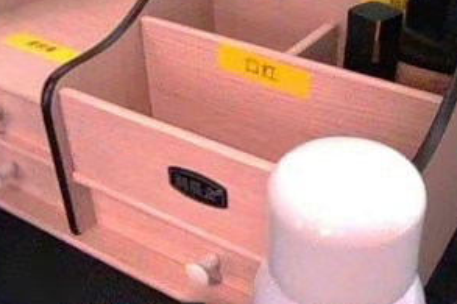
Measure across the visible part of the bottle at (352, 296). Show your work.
Physical size ~ 4.2 cm
Edges: (253, 296), (423, 296)
Size in pixels = 423 - 253 = 170 px
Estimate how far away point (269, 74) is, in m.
0.280
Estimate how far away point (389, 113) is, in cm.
25.6
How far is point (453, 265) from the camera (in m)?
0.310
